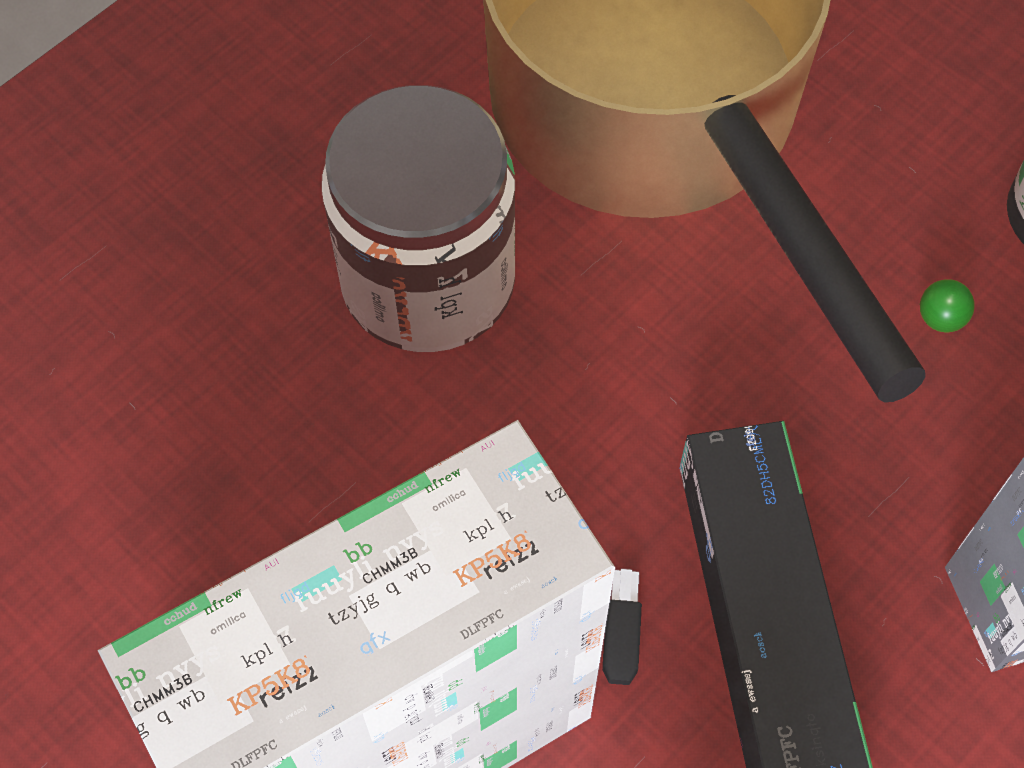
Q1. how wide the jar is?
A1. About 8.5 cm

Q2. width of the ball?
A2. About 2.5 cm

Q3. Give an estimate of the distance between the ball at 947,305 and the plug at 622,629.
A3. About 22.6 cm

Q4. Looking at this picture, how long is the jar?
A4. About 13.1 cm

